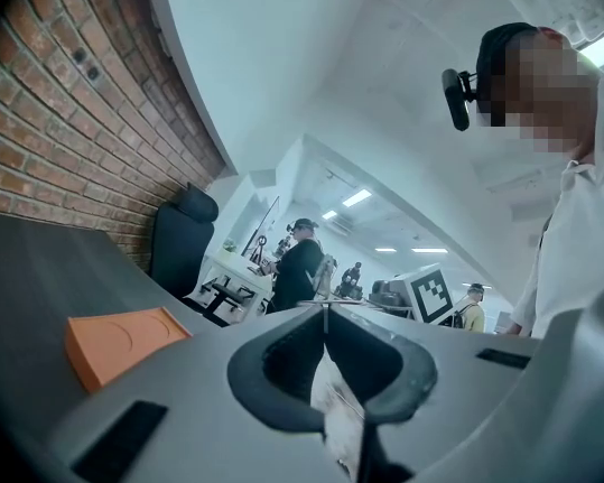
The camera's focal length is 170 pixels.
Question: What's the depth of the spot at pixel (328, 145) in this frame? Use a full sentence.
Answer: Measured from the camera, the spot at pixel (328, 145) is 140.1 cm away.

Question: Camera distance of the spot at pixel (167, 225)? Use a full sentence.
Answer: The estimated depth of the spot at pixel (167, 225) from the camera is 74.3 cm.

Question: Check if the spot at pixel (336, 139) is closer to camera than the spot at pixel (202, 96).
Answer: no

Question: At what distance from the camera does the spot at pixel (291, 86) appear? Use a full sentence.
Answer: From the lens, the spot at pixel (291, 86) is about 93.7 cm away.

